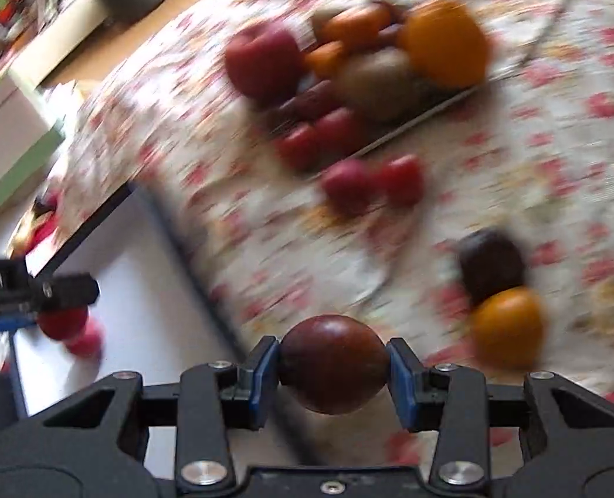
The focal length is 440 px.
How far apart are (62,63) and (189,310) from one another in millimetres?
2716

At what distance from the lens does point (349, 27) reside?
0.295 meters

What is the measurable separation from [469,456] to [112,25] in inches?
111.96

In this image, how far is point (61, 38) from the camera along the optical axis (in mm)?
2084

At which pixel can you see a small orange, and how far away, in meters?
(509,326), 0.186 meters

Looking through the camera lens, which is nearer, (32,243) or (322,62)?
(322,62)

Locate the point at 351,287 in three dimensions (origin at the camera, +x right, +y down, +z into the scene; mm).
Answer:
(26, 22, 252)

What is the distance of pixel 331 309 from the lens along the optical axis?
0.254 m

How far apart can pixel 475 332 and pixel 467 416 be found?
14.0 centimetres

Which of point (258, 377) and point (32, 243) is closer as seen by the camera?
point (258, 377)

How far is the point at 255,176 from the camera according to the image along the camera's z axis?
33.3 centimetres

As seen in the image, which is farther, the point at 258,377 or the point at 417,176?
the point at 417,176

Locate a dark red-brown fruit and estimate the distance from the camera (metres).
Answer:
[331,364], 0.121 metres

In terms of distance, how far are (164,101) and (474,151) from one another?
0.347m

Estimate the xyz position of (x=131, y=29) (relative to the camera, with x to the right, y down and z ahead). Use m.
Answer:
(-0.966, -1.171, 2.013)

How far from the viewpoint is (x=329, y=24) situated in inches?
11.96

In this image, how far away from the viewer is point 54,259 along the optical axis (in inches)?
15.27

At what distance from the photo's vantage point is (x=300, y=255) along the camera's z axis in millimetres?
285

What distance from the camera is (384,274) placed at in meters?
0.252
